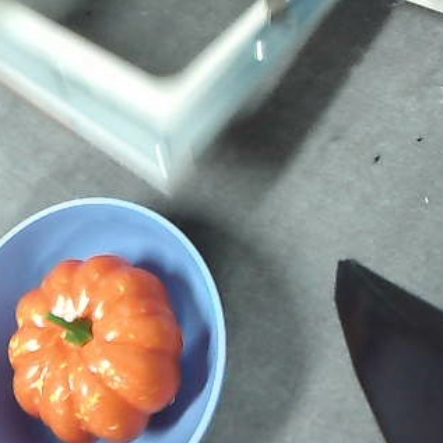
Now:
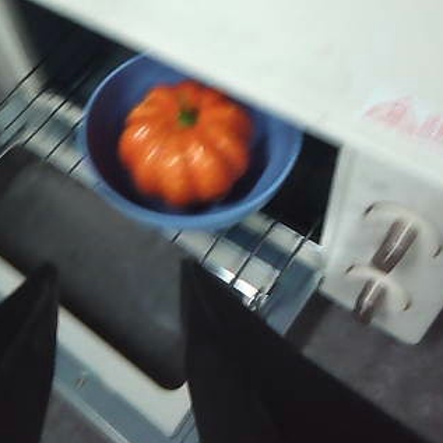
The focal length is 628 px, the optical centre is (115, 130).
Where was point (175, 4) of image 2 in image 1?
out of view
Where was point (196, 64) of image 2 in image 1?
out of view
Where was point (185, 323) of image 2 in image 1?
on the gripper
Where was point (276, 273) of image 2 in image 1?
out of view
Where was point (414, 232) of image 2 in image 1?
out of view
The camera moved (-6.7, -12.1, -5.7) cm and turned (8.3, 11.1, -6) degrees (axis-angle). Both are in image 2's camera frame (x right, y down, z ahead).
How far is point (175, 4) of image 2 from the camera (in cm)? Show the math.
Same point in image 1: out of view, so can't triangulate
Depth by eye ≈ 34.6 cm
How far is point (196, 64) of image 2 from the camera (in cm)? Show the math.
Same point in image 1: out of view, so can't triangulate
Depth by eye ≈ 32.0 cm
